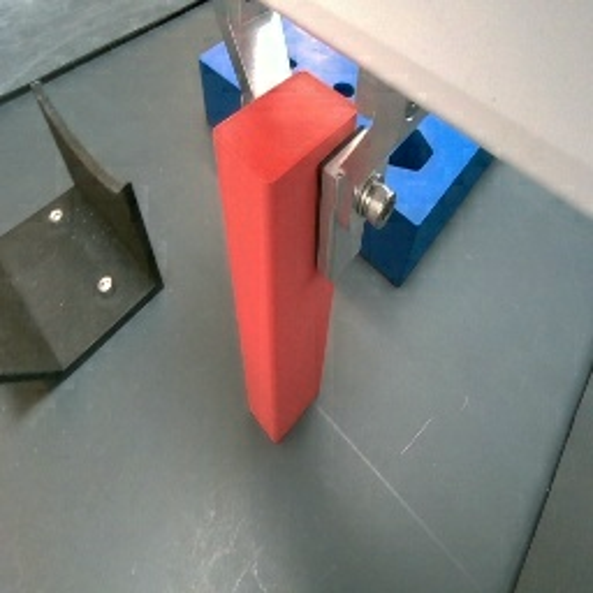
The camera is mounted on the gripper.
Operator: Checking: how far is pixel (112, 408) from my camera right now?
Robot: 22.6 centimeters.
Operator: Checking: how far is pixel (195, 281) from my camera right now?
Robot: 27.1 centimeters.
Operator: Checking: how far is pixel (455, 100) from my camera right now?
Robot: 6.7 centimeters.
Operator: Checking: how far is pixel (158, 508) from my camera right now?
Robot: 20.0 centimeters.
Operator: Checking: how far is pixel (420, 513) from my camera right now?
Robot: 20.0 centimeters.
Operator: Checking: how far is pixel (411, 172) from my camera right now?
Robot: 25.3 centimeters.
